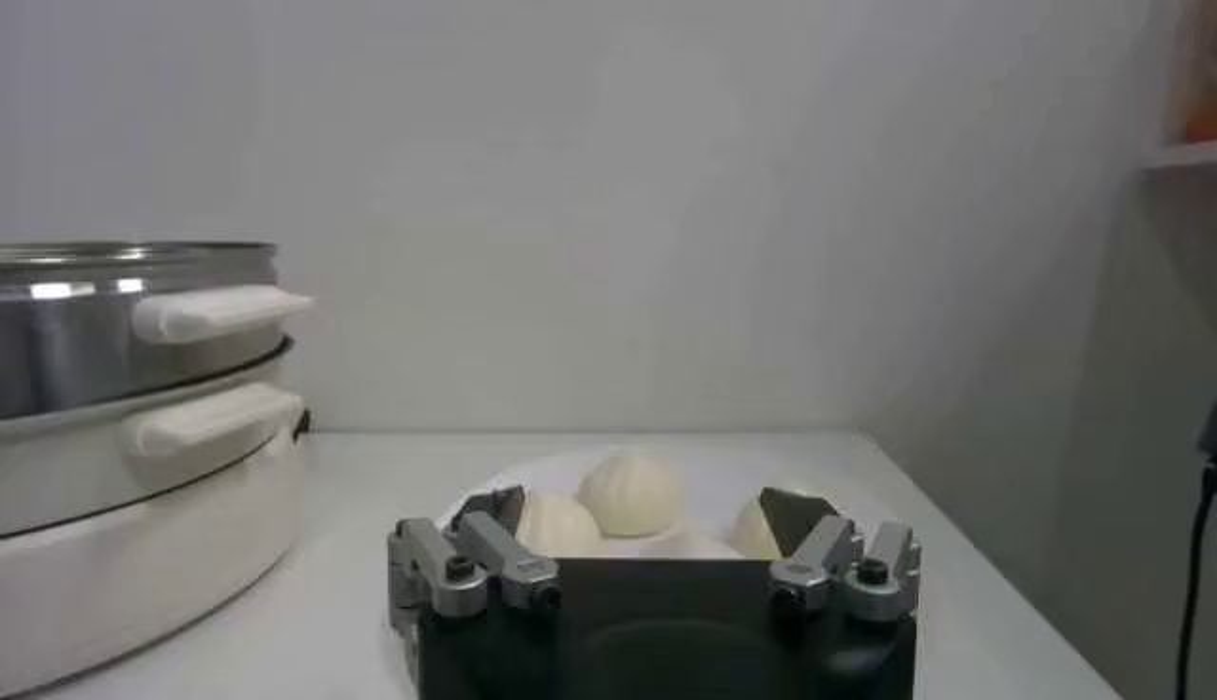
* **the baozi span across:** 7.2 centimetres.
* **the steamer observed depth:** 31.2 centimetres.
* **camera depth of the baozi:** 42.9 centimetres.
